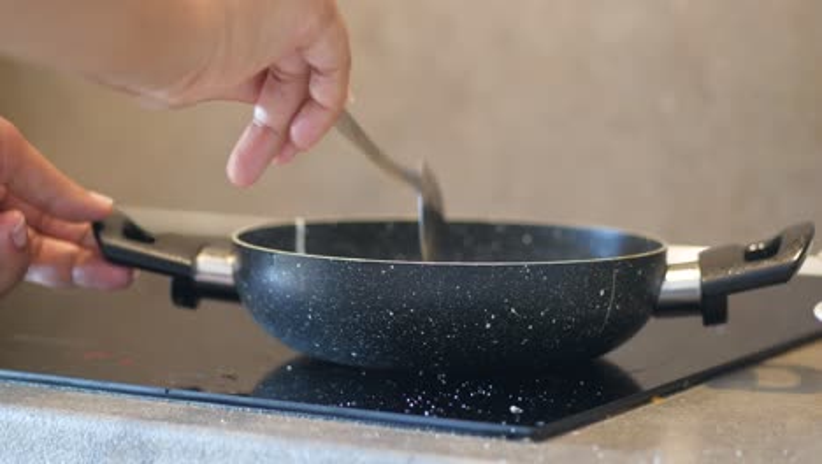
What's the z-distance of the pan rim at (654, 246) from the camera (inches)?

44.1 in

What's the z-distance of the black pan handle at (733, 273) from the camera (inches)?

41.4 in

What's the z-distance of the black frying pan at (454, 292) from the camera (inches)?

38.2 in

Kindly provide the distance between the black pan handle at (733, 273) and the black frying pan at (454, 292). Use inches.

6.8 in

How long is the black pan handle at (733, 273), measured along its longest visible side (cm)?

9.1 cm

